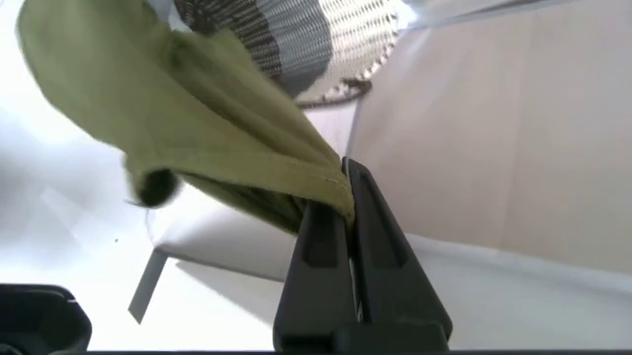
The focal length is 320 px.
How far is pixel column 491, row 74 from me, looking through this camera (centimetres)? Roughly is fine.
99 cm or so.
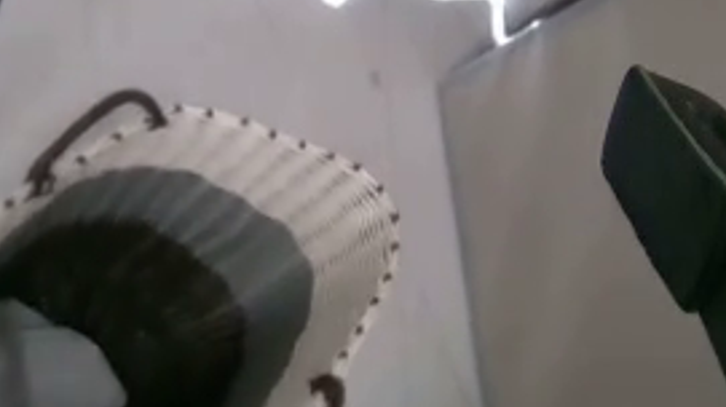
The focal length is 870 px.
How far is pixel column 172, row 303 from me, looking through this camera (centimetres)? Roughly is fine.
112 cm or so.
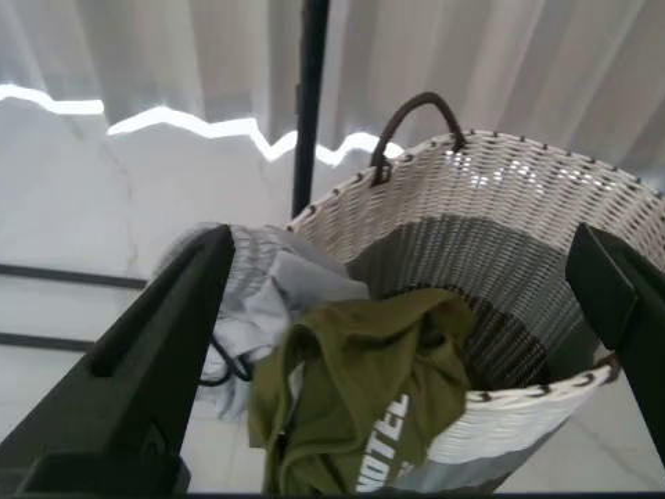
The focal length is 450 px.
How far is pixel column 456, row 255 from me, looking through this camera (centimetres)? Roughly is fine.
71 cm or so.
